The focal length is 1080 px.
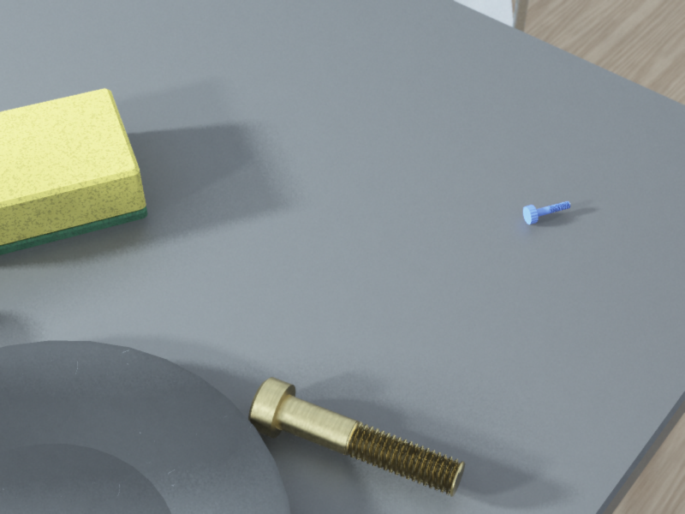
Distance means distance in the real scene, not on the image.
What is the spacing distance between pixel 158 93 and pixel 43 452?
247 millimetres

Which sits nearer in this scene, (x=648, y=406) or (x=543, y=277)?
(x=648, y=406)

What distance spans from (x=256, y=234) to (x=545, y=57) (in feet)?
0.735

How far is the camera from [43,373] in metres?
0.481

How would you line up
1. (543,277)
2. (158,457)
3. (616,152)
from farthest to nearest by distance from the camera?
(616,152) > (543,277) > (158,457)

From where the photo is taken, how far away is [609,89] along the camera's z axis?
0.637 m

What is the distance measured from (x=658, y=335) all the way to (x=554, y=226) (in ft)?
0.269

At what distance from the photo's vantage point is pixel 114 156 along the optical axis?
0.546 m

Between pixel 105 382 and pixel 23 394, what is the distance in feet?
0.119

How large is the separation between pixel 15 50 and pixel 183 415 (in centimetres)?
30.3

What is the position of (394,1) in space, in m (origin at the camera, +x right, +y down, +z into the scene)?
(0.033, -0.165, 0.696)

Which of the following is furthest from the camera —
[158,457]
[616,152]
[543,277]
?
[616,152]

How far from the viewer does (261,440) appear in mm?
453

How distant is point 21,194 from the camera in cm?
52.8

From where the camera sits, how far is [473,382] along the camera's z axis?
496 millimetres

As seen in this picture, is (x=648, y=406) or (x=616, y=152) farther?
(x=616, y=152)

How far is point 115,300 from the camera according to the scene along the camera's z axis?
0.528 meters

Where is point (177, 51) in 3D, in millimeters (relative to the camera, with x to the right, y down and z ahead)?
(-101, -125, 660)

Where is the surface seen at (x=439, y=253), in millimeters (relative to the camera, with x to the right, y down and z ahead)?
(50, -2, 550)

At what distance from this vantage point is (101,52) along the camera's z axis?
0.659 meters

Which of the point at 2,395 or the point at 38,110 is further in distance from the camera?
the point at 38,110

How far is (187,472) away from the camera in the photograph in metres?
0.454

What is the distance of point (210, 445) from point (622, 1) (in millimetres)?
1551
